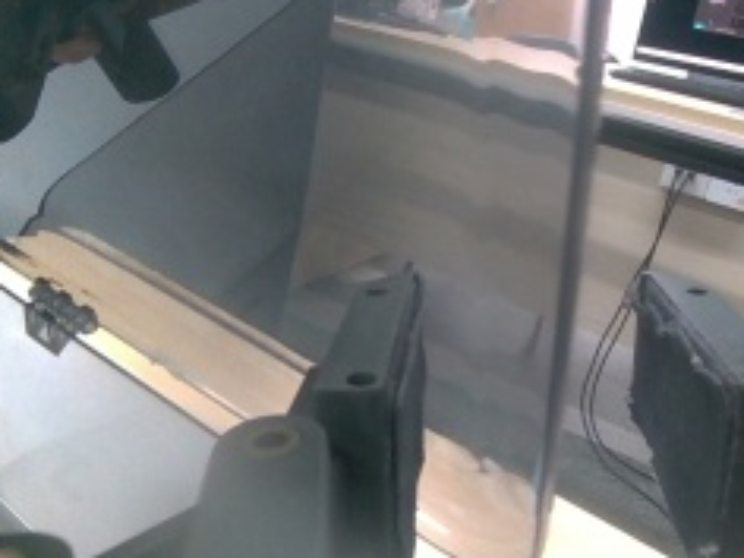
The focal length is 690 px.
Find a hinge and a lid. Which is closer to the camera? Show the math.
Hinge: at (61, 319), depth ≈ 20.8 cm
Lid: at (275, 89), depth ≈ 12.9 cm
Depths: 12.9 < 20.8
Closer to the camera: lid
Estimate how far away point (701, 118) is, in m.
1.189
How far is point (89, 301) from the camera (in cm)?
20.3
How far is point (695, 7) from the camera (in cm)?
149.3
